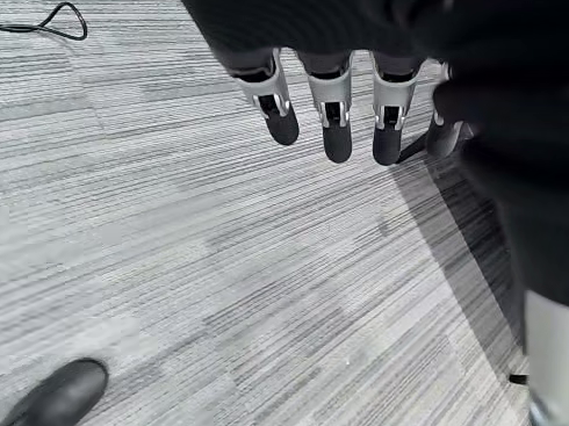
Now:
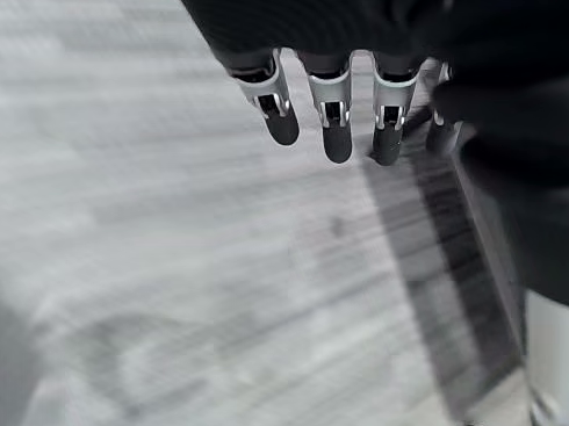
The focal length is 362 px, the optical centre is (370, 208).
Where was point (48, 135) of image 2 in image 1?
[154, 191]
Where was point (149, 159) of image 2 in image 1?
[236, 198]
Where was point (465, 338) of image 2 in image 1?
[494, 305]
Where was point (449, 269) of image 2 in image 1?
[470, 251]
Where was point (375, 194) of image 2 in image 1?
[404, 194]
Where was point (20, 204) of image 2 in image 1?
[149, 255]
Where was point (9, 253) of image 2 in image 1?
[153, 298]
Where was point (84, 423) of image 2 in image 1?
[243, 424]
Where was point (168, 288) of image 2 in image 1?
[278, 303]
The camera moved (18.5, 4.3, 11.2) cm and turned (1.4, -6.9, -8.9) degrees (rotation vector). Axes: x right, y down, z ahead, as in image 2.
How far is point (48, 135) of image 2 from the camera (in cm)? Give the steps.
Same point in image 1: (154, 191)
Lens distortion: small
With the camera's turn undone = (154, 191) rotated by (-1.4, 6.9, 8.9) degrees = (214, 173)
Shift in x = 214 - 48 = 166 px
Pixels from centre = 214 - 370 = -156 px
Depth = (focal length * move right - pixels from centre * move ahead) / shift = (362 * 18.5 - (-156) * 11.2) / 166 = (6697 - (-1747.2)) / 166 = 8444.2 / 166 = 50.9 cm
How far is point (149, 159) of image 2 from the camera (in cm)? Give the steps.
Same point in image 1: (236, 198)
Lens distortion: small
With the camera's turn undone = (236, 198) rotated by (-1.4, 6.9, 8.9) degrees = (286, 190)
Shift in x = 286 - 149 = 137 px
Pixels from centre = 286 - 370 = -84 px
Depth = (focal length * move right - pixels from centre * move ahead) / shift = (362 * 18.5 - (-84) * 11.2) / 137 = (6697 - (-940.8)) / 137 = 7637.8 / 137 = 55.8 cm
